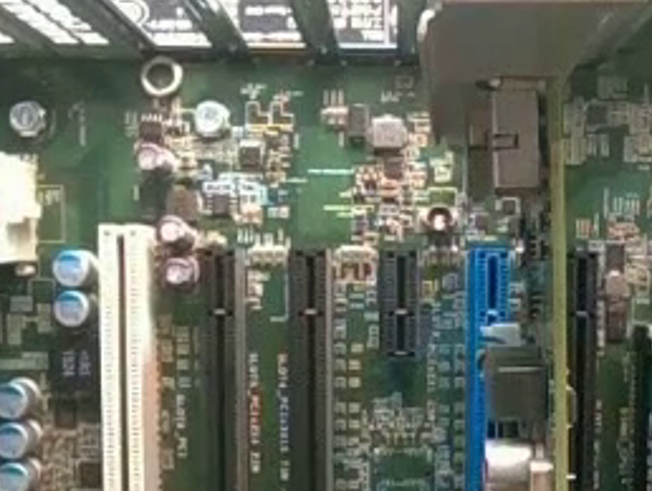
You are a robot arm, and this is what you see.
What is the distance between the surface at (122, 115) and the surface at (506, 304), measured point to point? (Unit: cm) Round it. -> 10
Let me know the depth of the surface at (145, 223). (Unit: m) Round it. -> 0.24
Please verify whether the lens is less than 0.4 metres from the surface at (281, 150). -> Yes.
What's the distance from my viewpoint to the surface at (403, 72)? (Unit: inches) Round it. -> 9
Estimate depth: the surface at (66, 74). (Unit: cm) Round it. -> 24
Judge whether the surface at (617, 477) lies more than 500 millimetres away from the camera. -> No.
